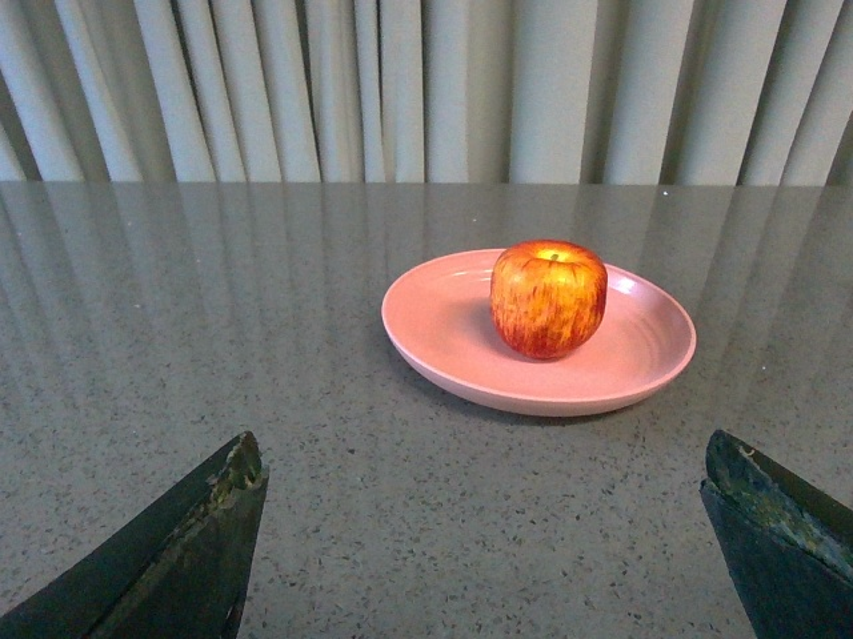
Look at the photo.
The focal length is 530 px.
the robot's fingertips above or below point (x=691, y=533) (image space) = above
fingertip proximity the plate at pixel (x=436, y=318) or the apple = apple
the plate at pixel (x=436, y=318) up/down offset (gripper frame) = down 11.0 cm
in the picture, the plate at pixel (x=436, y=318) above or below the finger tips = above
